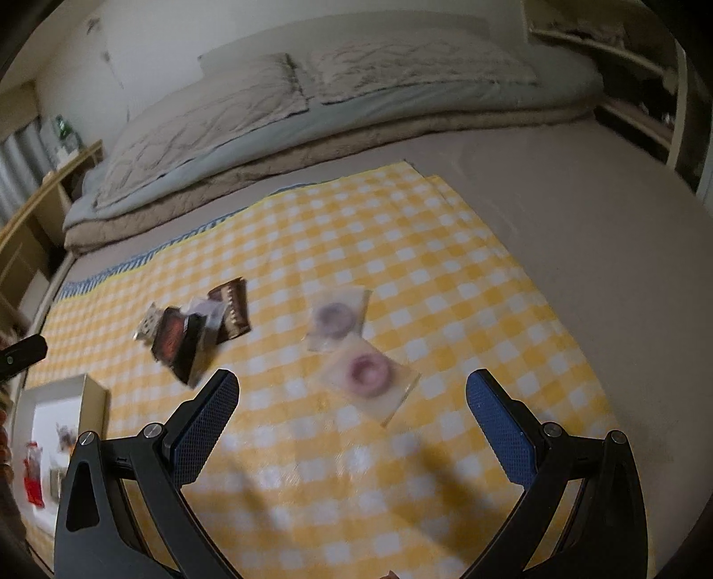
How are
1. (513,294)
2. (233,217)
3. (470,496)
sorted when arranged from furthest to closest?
(233,217), (513,294), (470,496)

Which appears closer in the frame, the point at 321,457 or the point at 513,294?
the point at 321,457

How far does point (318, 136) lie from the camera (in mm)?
545

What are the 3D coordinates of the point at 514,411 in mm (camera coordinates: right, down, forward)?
(53, 38, 71)

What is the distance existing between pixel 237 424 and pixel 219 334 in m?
0.113

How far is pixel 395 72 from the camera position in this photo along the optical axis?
52.4 centimetres

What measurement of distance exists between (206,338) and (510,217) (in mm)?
427

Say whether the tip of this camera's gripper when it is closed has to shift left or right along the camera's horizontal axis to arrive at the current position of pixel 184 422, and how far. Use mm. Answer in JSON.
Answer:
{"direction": "left", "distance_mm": 53}

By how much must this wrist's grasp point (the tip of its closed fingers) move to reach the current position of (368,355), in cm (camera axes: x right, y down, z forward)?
(1.5, 2.2, 11.9)

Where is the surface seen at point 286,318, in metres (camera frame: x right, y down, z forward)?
(-0.069, 0.028, 0.295)

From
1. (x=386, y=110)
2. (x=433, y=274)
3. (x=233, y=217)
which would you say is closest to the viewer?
(x=433, y=274)

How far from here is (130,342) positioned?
1.059 ft

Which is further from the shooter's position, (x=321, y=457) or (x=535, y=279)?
(x=535, y=279)

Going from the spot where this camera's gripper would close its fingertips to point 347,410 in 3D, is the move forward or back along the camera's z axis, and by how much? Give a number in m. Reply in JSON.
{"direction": "forward", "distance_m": 0.090}

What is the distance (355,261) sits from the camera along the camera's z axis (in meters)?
0.328

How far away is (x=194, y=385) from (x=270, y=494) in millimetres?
151

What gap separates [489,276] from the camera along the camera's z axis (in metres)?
0.274

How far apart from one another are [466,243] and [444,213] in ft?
0.213

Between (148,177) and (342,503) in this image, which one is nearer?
(342,503)

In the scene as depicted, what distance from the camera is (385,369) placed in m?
0.236

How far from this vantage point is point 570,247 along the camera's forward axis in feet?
0.928

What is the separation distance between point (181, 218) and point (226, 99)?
0.350 metres

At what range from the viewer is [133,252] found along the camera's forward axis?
524 mm

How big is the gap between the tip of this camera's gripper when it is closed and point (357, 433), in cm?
10.9

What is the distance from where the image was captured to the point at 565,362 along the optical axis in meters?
0.192

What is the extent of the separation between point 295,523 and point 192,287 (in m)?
0.337

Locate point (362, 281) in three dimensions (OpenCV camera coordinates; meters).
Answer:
(0.014, -0.012, 0.306)
